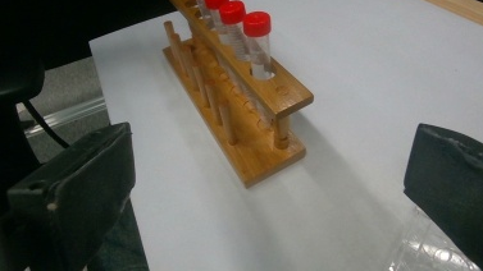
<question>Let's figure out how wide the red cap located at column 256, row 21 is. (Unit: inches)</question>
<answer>0.8in</answer>
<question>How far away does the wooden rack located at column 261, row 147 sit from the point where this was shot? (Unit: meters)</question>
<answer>0.268m</answer>
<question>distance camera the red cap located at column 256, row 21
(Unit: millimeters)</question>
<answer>199mm</answer>
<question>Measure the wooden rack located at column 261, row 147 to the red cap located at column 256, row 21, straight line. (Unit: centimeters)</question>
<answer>12.0cm</answer>
